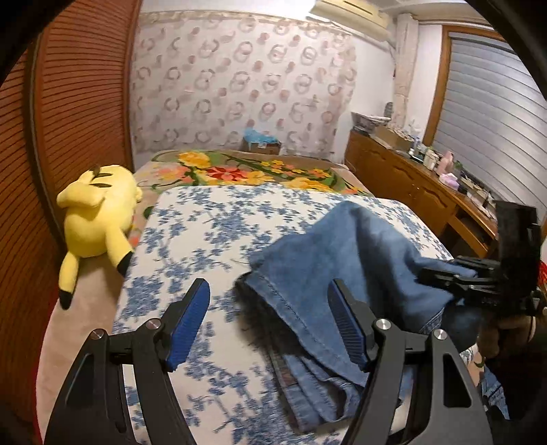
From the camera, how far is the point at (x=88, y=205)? approx. 370 millimeters
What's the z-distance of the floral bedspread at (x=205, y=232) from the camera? approx. 328 millimeters
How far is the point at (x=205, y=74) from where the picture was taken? approx. 1492 millimeters
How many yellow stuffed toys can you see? There is one yellow stuffed toy.
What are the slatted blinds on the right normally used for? Blocking light and giving privacy.
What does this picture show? A robot's grippers are at work over a dark blue garment on a surface covered with blue-and-white floral fabric, in a bedroom with a bed, a yellow plush toy and a wooden cabinet.
